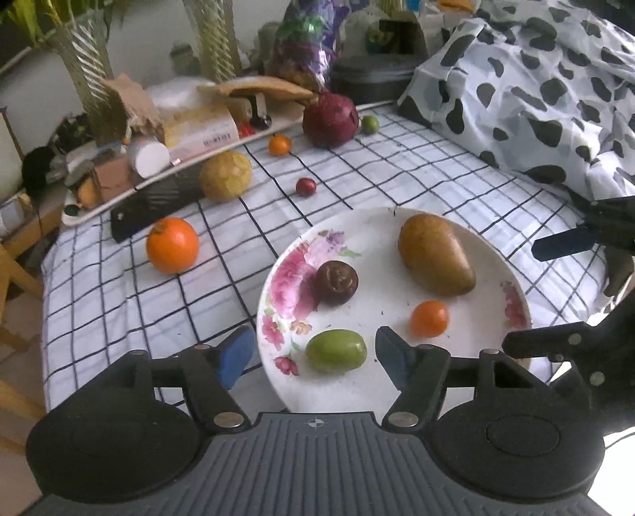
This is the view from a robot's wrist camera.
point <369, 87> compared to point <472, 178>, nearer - point <472, 178>
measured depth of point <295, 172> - 0.347 m
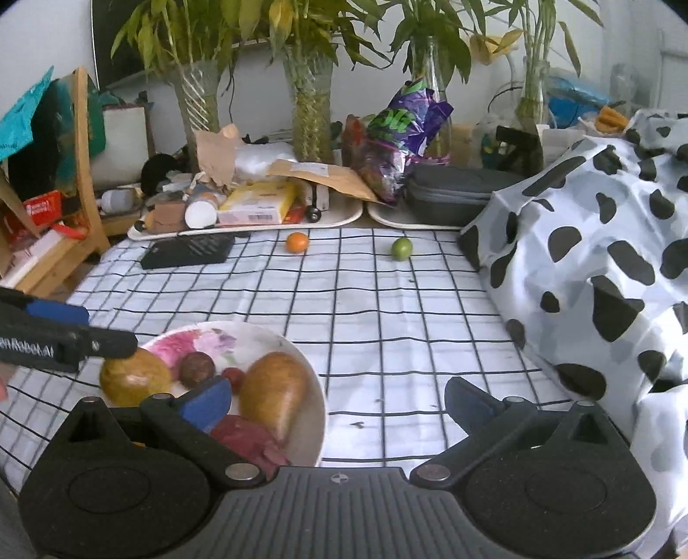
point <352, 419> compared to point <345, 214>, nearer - point <352, 419>
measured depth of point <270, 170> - 0.462 m
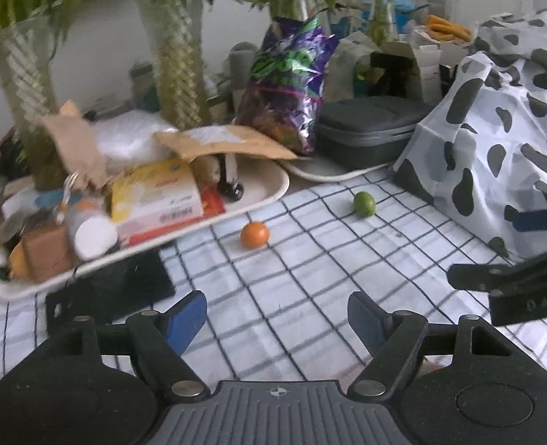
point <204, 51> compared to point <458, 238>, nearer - point <458, 238>
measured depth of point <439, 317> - 0.244 m
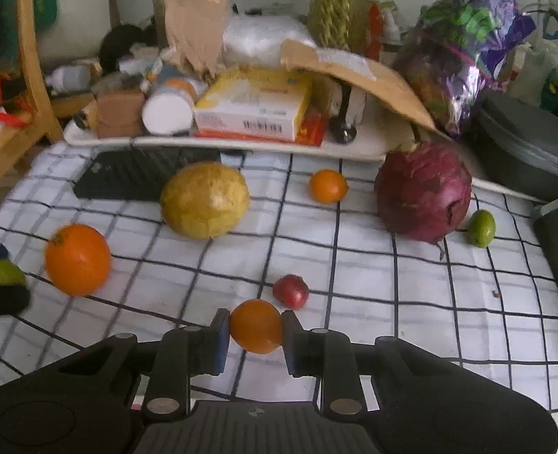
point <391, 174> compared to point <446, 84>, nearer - point <391, 174>
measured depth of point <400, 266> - 0.215 m
